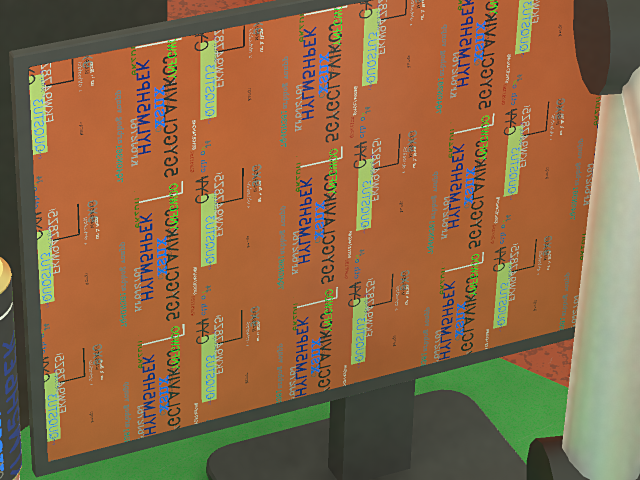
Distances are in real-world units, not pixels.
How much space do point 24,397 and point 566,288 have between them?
20.08 inches

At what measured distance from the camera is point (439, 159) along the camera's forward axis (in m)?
1.591

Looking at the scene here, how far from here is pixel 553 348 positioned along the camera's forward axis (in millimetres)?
3326

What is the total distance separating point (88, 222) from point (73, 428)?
0.526 feet

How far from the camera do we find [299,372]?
64.51 inches

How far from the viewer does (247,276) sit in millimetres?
1574

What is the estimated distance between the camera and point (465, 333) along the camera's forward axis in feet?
5.531

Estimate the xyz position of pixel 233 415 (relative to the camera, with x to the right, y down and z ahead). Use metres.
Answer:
(-0.059, 0.120, 1.635)

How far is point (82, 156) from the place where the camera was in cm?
146.8

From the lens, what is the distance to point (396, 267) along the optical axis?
1625 millimetres

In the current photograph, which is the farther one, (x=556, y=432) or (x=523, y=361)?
(x=523, y=361)

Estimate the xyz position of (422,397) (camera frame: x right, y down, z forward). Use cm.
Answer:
(7.8, 12.0, 182.0)

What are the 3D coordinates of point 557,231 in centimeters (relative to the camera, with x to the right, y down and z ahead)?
(16.7, -0.6, 167.1)

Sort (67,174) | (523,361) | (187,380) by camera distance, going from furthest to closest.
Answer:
(523,361) → (187,380) → (67,174)

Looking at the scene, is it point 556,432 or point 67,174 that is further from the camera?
point 556,432

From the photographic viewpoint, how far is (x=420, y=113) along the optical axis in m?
1.563

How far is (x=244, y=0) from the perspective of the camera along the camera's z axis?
4.155 m

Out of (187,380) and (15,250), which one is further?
(15,250)

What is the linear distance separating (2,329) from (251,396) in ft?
1.346

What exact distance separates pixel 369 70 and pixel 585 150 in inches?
7.71

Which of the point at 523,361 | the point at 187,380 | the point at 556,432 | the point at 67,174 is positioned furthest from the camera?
the point at 523,361

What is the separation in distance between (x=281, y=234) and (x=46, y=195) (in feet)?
0.571

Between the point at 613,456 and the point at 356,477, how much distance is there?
292 mm
